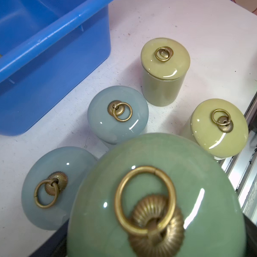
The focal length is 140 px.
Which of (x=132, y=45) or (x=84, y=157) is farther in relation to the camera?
(x=132, y=45)

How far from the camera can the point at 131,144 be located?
0.235 ft

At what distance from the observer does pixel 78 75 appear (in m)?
0.297

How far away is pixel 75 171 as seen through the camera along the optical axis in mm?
167

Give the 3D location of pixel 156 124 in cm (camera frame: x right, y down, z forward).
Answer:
(5.6, -0.8, 27.5)

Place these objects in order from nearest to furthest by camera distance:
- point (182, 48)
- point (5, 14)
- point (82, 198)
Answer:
point (82, 198), point (182, 48), point (5, 14)

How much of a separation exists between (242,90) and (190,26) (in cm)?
20.7

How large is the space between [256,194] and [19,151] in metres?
0.412

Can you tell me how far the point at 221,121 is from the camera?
0.534ft

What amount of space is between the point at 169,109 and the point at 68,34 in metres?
0.196

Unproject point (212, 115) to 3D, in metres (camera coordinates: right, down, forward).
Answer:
(0.108, -0.016, 0.168)

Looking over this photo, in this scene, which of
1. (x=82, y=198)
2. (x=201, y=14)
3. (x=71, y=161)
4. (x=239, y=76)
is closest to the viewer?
(x=82, y=198)

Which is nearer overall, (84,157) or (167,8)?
(84,157)

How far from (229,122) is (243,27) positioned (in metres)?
0.369

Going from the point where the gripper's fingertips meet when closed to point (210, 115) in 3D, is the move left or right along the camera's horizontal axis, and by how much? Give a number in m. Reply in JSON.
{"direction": "right", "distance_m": 0.088}

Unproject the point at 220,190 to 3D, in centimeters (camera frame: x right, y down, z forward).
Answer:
(4.0, 2.5, 5.6)

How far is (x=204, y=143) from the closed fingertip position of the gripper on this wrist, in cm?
11.2

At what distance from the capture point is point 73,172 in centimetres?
16.7

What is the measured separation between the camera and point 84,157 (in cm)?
17.5

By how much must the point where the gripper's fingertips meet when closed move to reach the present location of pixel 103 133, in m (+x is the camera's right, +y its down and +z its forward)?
(-0.048, -0.043, 0.092)

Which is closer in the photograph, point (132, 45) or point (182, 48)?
point (182, 48)

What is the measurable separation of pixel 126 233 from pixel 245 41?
0.480 metres

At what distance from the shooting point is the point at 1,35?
14.85 inches

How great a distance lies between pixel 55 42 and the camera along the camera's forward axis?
207 millimetres

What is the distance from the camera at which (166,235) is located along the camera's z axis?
0.052 m

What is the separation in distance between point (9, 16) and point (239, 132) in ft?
1.769

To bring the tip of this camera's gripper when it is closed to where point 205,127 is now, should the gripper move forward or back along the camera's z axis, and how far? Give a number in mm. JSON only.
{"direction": "forward", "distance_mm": 76}
